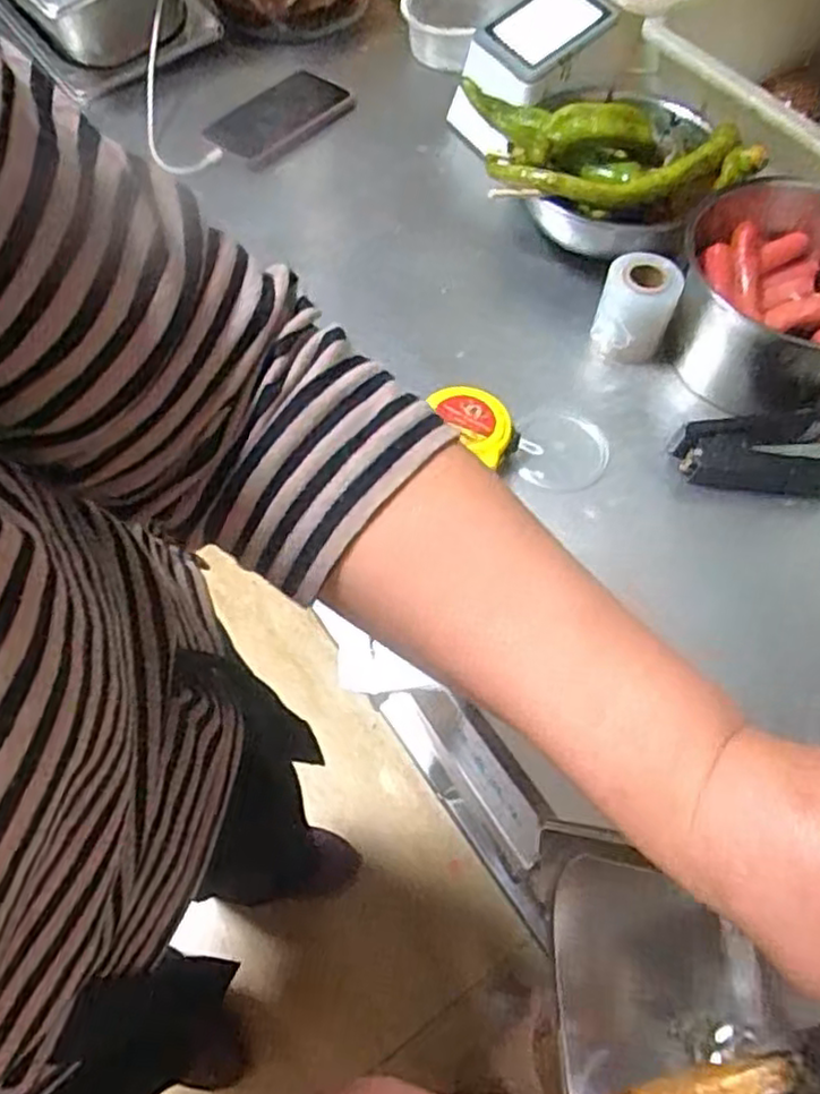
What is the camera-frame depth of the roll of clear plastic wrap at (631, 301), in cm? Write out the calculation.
Edge pixels: (652, 253), (620, 363)
Physical span across the line of sight ≈ 8.7 cm
Span in pixels = √((652 - 620)² + (363 - 253)²) = 115 px
Focal length ≈ 770 px
Distance = focal length × physical span / span in pixels = 770 × 8.7 / 115 = 58.3 cm
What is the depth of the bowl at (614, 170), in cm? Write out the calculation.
Edge pixels: (487, 125), (766, 156)
Physical span across the line of sight ≈ 22.4 cm
Span in pixels = √((766 - 487)² + (156 - 125)²) = 281 px
Distance = focal length × physical span / span in pixels = 770 × 22.4 / 281 = 61.4 cm
